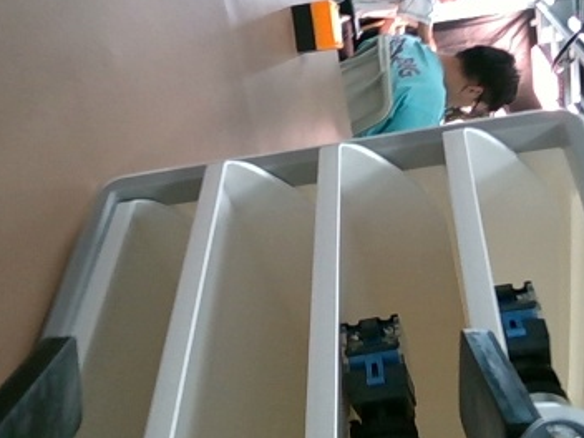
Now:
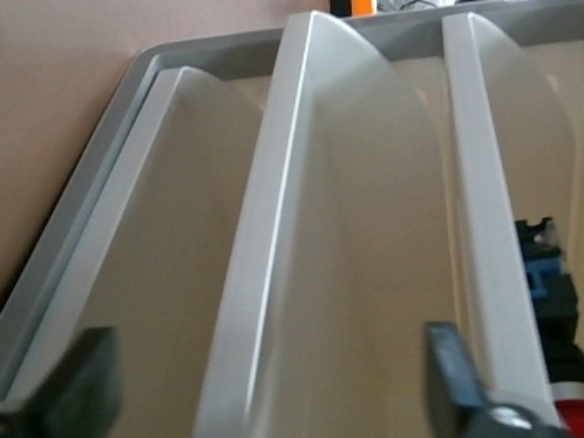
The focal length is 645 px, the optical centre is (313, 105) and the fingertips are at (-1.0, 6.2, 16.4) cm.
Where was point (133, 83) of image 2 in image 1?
[96, 217]
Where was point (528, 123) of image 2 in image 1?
[404, 229]
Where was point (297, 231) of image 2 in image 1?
[214, 324]
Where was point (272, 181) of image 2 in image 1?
[192, 294]
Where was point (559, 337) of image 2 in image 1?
[399, 412]
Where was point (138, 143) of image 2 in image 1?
[103, 268]
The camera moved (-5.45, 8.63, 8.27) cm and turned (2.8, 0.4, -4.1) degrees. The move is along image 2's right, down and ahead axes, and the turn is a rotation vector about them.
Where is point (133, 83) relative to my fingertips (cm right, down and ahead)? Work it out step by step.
Match in image 1: (96, 217)
Lens distortion: small
Without the rotation = (96, 217) rotated by (-2.8, -0.4, 4.1) degrees = (80, 234)
Disparity in y = 234 − 83 = 151 px
Pixels from centre = 234 − 105 = 129 px
Depth = (focal length × move down − pixels from centre × move ahead) ÷ disparity = (645 × 8.63 − 129 × 8.27) ÷ 151 = (5566.35 − 1066.83) ÷ 151 = 4499.52 ÷ 151 = 29.8 cm
Right of the camera = (x − centre x) × depth ÷ focal length = (133 − 313) × 29.8 ÷ 645 = -8.3 cm
Down from the camera = (y − centre y) × depth ÷ focal length = (83 − 105) × 29.8 ÷ 645 = -1.0 cm
From the fingertips = (right, down, depth) − fingertips = (-8.3, -1.0, 29.8) − (-1.0, 6.2, 16.4) = (-7.3, -7.2, 13.4) cm
Between the fingers? no
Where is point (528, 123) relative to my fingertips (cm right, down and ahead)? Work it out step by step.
Match in image 1: (404, 229)
Lens distortion: small
Without the rotation = (404, 229) rotated by (-2.8, -0.4, 4.1) degrees = (390, 268)
Disparity in y = 268 − 123 = 145 px
Pixels from centre = 268 − 105 = 163 px
Depth = (focal length × move down − pixels from centre × move ahead) ÷ disparity = (645 × 8.63 − 163 × 8.27) ÷ 145 = (5566.35 − 1348.01) ÷ 145 = 4218.34 ÷ 145 = 29.1 cm
Right of the camera = (x − centre x) × depth ÷ focal length = (528 − 313) × 29.1 ÷ 645 = 9.7 cm
Down from the camera = (y − centre y) × depth ÷ focal length = (123 − 105) × 29.1 ÷ 645 = 0.8 cm
From the fingertips = (right, down, depth) − fingertips = (9.7, 0.8, 29.1) − (-1.0, 6.2, 16.4) = (10.7, -5.4, 12.7) cm
Between the fingers? no
